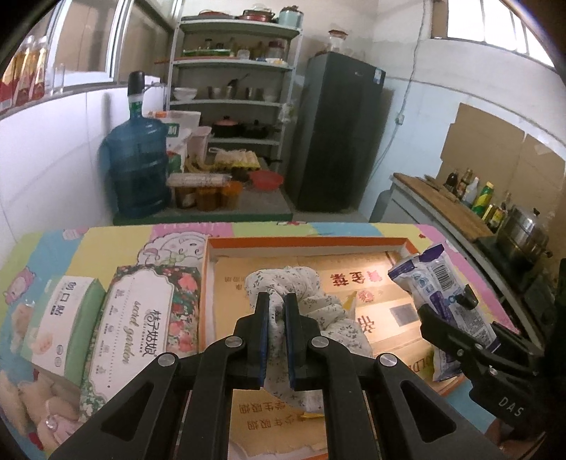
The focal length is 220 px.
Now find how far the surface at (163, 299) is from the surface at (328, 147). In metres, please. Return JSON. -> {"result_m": 1.82}
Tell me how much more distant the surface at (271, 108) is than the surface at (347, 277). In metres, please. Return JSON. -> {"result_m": 1.52}
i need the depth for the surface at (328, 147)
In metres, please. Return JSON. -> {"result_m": 1.68}
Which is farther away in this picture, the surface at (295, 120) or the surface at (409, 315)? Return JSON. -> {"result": "surface at (295, 120)"}
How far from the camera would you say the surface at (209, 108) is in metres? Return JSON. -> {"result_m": 1.62}
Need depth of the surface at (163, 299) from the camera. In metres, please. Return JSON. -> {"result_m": 0.14}
